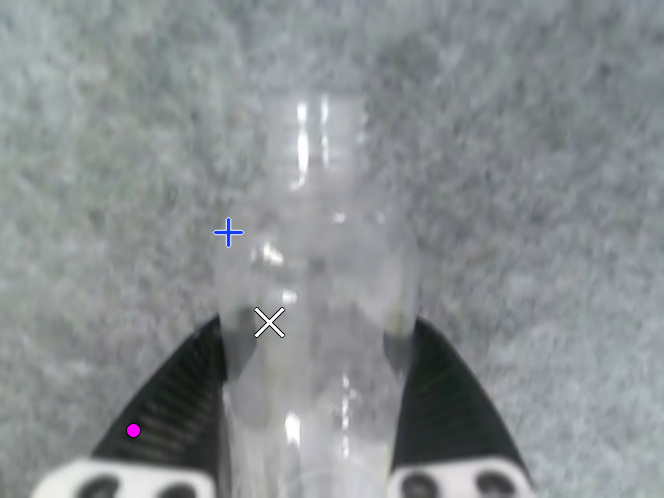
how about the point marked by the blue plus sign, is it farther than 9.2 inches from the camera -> no
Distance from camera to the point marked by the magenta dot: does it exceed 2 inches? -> yes
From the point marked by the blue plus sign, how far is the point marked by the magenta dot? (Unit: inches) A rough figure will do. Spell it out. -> two inches
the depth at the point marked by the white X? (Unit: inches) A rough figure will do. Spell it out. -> five inches
